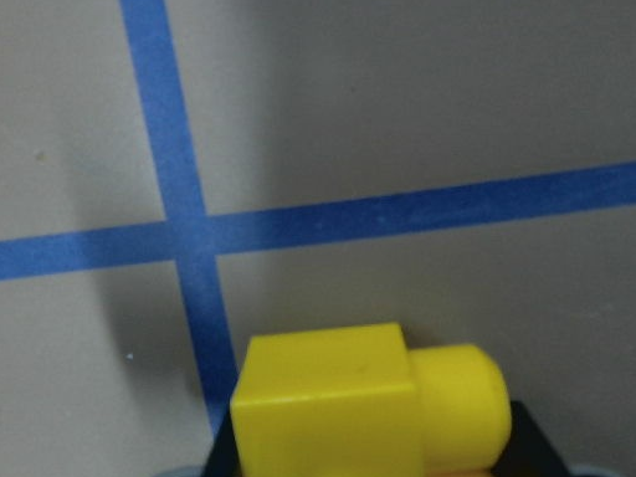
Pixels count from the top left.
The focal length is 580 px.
The distance from the camera to the spot at pixel x=591, y=211 comes out to 133 mm.
Between the spot at pixel x=410, y=97 and the spot at pixel x=619, y=434, the one that lies farther from the camera is the spot at pixel x=619, y=434.
Looking at the spot at pixel x=164, y=427 and the spot at pixel x=61, y=42, what sits nearer the lens is the spot at pixel x=61, y=42.
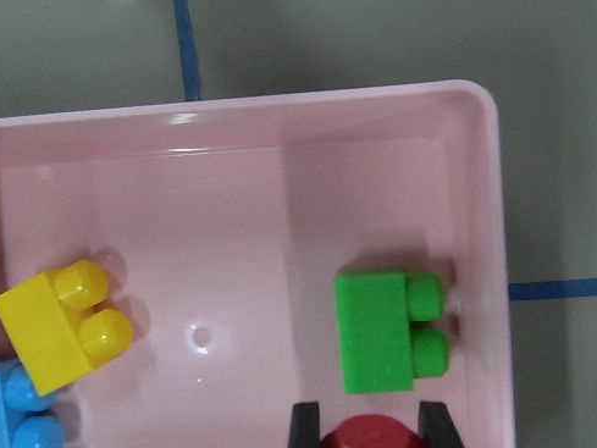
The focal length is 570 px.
The distance from the camera to the spot at pixel x=27, y=110 comes out to 364 mm.
Looking at the spot at pixel x=557, y=316 and the spot at pixel x=115, y=407, what sits nearer the lens is the spot at pixel x=557, y=316.
